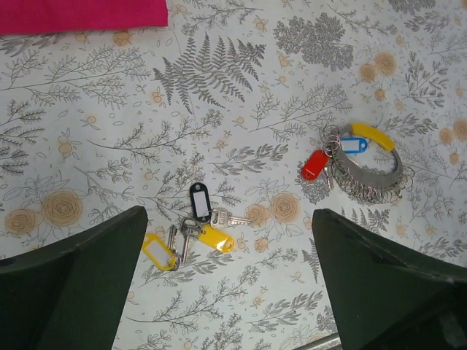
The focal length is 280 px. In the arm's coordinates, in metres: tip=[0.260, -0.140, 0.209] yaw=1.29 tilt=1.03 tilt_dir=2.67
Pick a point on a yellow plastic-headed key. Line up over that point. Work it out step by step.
Yellow plastic-headed key: pixel (220, 240)
Going straight down, the gripper lands at: (181, 213)
Gap right in the image: about 0.047 m
Gap up in the image: about -0.032 m
Image right, in the arm's axes = (cos(yaw), sin(yaw)) = (cos(1.29), sin(1.29)) = (0.277, 0.961)
Image up, in the arm's axes = (-sin(yaw), cos(yaw)) = (-0.961, 0.277)
Move = gap right * image right + gap up * image up = 0.047 * (0.277, 0.961) + (-0.032) * (-0.961, 0.277) = (0.044, 0.036) m
Target = tip + move = (0.260, -0.140) + (0.044, 0.036) = (0.304, -0.104) m
Distance to move = sqrt(0.044^2 + 0.036^2) = 0.057 m
Lined up to begin with (within 0.02 m)? 0.057 >= 0.02, so no
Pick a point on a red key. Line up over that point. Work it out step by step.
Red key: pixel (314, 167)
Going straight down, the gripper lands at: (181, 213)
Gap right in the image: about 0.175 m
Gap up in the image: about 0.063 m
Image right, in the arm's axes = (cos(yaw), sin(yaw)) = (cos(1.29), sin(1.29)) = (0.277, 0.961)
Image up, in the arm's axes = (-sin(yaw), cos(yaw)) = (-0.961, 0.277)
Move = gap right * image right + gap up * image up = 0.175 * (0.277, 0.961) + 0.063 * (-0.961, 0.277) = (-0.012, 0.186) m
Target = tip + move = (0.260, -0.140) + (-0.012, 0.186) = (0.248, 0.046) m
Distance to move = sqrt((-0.012)^2 + 0.186^2) = 0.186 m
Lined up to begin with (within 0.02 m)? 0.186 >= 0.02, so no
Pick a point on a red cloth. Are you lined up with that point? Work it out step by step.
Red cloth: pixel (22, 16)
Going straight down, the gripper lands at: (181, 213)
Gap right in the image: about -0.171 m
Gap up in the image: about 0.204 m
Image right, in the arm's axes = (cos(yaw), sin(yaw)) = (cos(1.29), sin(1.29)) = (0.277, 0.961)
Image up, in the arm's axes = (-sin(yaw), cos(yaw)) = (-0.961, 0.277)
Move = gap right * image right + gap up * image up = -0.171 * (0.277, 0.961) + 0.204 * (-0.961, 0.277) = (-0.243, -0.108) m
Target = tip + move = (0.260, -0.140) + (-0.243, -0.108) = (0.017, -0.248) m
Distance to move = sqrt((-0.243)^2 + (-0.108)^2) = 0.266 m
Lined up (within 0.02 m)? 0.266 >= 0.02, so no
